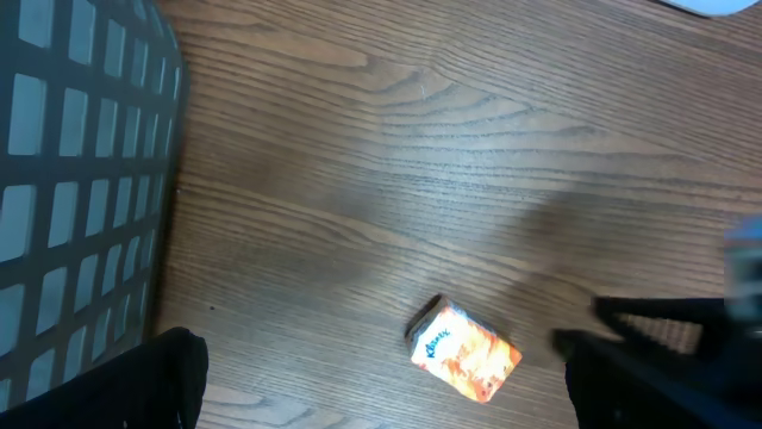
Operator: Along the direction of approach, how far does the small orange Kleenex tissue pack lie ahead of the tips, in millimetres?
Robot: about 148 mm
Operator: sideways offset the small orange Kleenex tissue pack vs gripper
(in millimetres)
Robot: right: 58 mm
